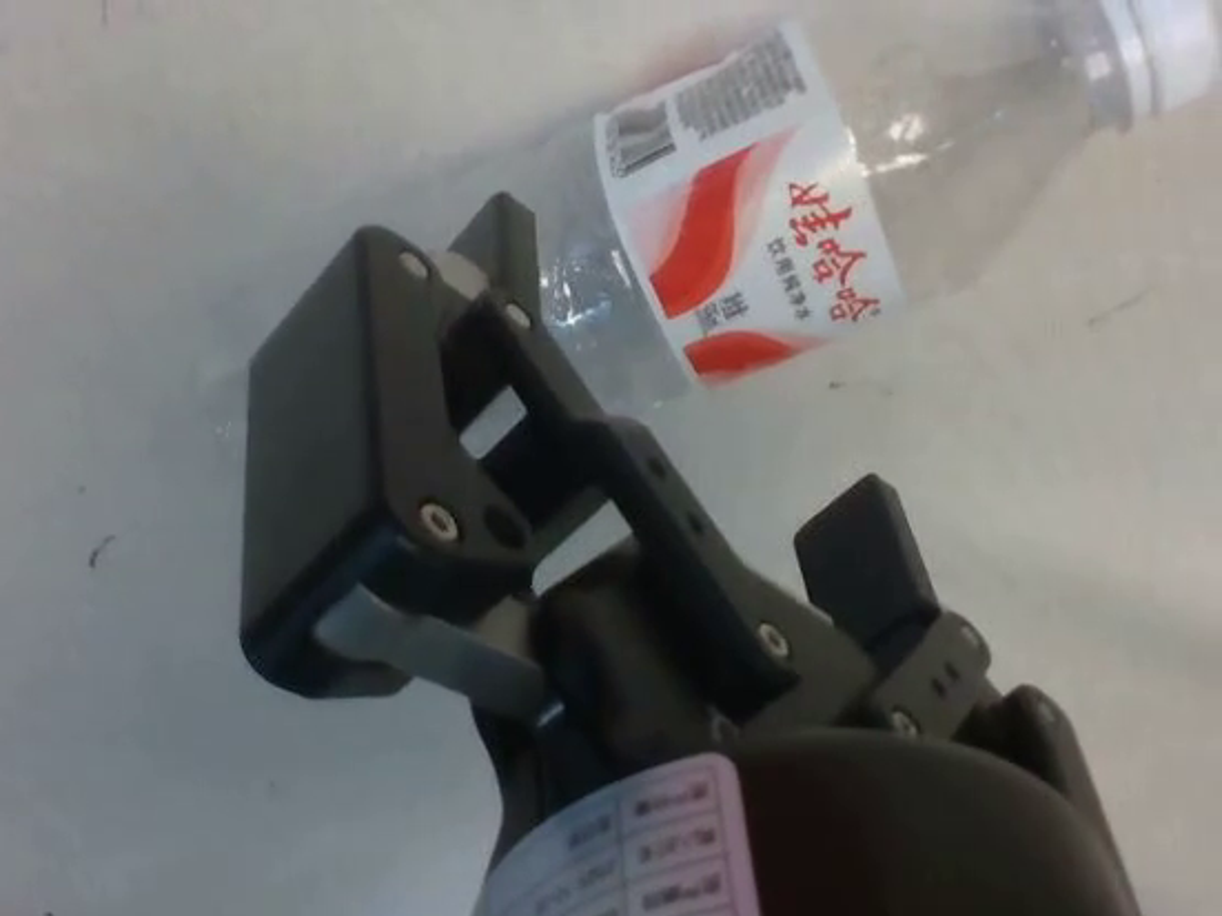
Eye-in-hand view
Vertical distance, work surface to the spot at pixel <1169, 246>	0.0 centimetres.
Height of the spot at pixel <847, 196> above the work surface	6.2 centimetres.
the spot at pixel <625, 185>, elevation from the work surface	5.1 centimetres.
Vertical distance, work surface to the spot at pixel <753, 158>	5.5 centimetres.
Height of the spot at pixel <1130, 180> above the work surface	0.0 centimetres.
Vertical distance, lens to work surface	30.5 centimetres.
